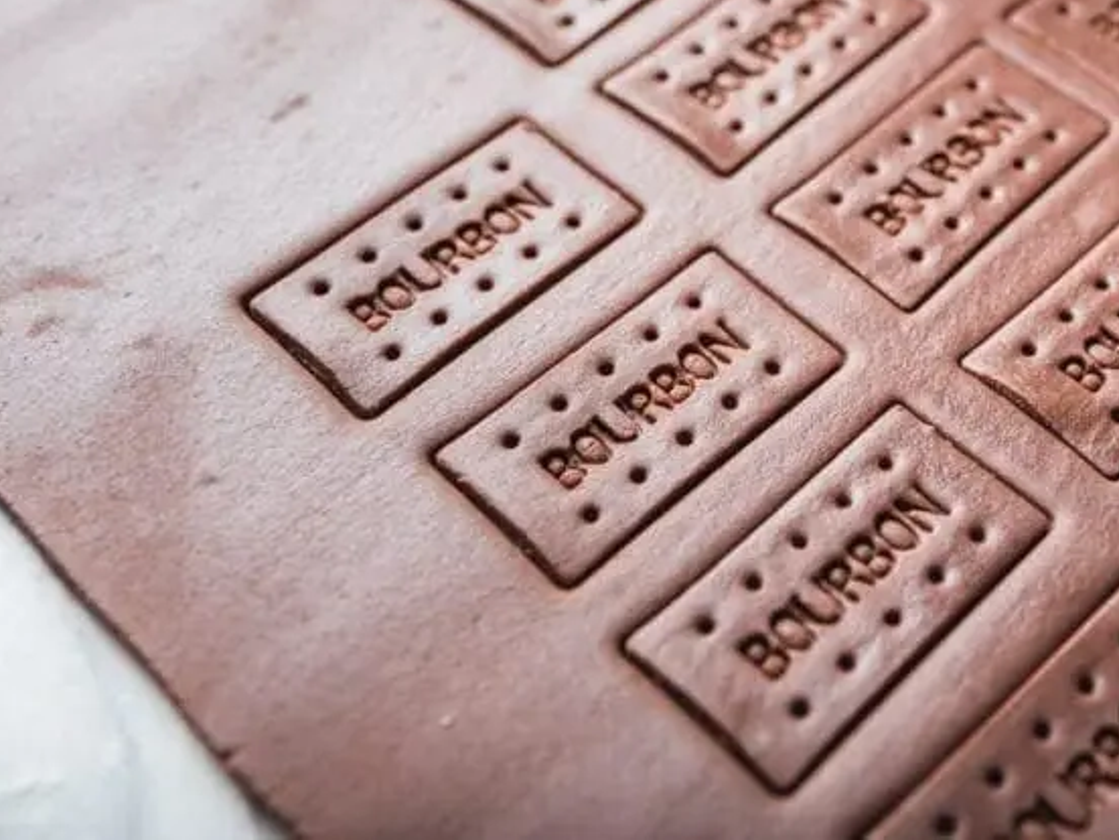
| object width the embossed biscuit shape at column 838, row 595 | 3 cm. |
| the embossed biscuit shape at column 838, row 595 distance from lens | 43 cm. |
